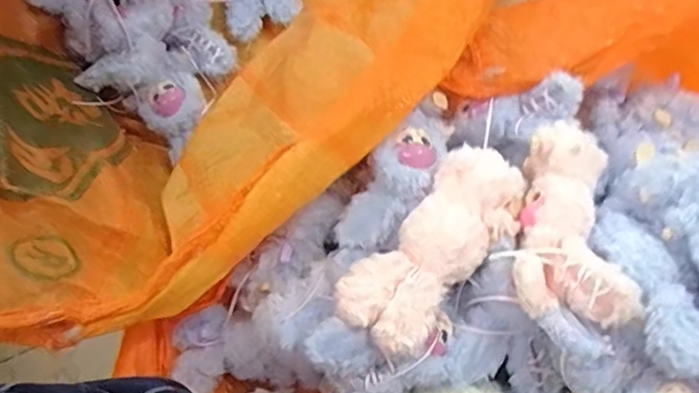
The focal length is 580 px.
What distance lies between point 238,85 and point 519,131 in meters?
0.374

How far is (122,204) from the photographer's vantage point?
23.99 inches

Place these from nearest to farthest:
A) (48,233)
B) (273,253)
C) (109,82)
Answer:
(48,233) < (273,253) < (109,82)

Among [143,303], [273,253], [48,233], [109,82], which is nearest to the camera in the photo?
[143,303]

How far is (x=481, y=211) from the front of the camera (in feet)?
1.975

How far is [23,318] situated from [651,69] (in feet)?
2.848

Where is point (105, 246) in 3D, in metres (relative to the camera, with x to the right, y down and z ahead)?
(-0.252, 0.052, 0.603)

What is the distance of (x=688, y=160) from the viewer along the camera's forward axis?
59.4 centimetres

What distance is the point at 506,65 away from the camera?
71.0 cm

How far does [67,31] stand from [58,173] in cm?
29.4

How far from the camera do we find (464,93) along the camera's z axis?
71.4cm

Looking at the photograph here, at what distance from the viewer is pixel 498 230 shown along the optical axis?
609mm

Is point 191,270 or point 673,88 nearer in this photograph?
point 191,270

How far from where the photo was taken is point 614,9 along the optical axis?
2.360ft

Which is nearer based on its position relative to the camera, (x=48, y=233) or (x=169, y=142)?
(x=48, y=233)

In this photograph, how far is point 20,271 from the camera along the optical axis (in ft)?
1.787

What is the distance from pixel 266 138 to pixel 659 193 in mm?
438

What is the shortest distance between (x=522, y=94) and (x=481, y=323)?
0.936 ft

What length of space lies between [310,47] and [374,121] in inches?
7.05

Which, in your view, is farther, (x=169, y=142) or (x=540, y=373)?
(x=169, y=142)

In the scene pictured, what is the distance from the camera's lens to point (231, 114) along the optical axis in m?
0.739

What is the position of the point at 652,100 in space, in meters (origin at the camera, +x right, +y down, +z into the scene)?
(0.422, -0.134, 0.810)

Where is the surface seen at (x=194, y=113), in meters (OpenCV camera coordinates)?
(-0.217, -0.116, 0.813)
